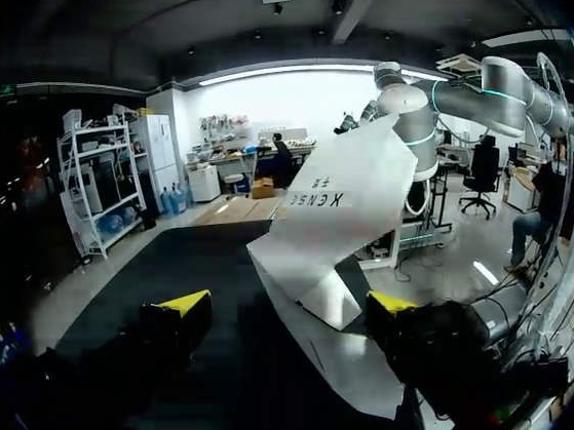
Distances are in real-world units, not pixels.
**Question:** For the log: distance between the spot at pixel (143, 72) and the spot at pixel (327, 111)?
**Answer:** 4.22 metres

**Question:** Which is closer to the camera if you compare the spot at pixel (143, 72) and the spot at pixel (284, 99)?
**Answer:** the spot at pixel (143, 72)

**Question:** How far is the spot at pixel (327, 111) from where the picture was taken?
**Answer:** 4.54 metres

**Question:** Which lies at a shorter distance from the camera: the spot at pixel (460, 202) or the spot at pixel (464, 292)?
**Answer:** the spot at pixel (464, 292)

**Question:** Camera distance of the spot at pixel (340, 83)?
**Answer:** 4.30 metres

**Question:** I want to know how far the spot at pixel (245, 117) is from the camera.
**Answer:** 4.67 metres

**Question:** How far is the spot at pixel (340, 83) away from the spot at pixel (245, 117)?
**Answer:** 2.37 metres

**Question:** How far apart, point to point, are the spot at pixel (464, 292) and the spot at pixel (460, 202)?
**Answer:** 2.25 metres

